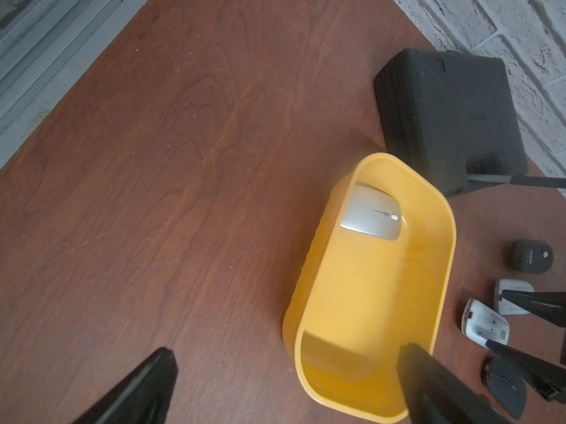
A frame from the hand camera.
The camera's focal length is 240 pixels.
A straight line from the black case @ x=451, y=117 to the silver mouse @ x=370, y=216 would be 7.1 inches long.
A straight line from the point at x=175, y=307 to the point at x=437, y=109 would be 15.1 inches long.
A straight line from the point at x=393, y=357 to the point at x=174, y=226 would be 11.3 inches long.
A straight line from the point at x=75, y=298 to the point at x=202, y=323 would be 4.3 inches long.
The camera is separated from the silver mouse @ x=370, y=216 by 11.6 inches.
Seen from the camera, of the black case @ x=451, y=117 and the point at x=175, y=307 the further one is the black case @ x=451, y=117.
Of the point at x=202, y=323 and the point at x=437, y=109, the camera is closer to the point at x=202, y=323.
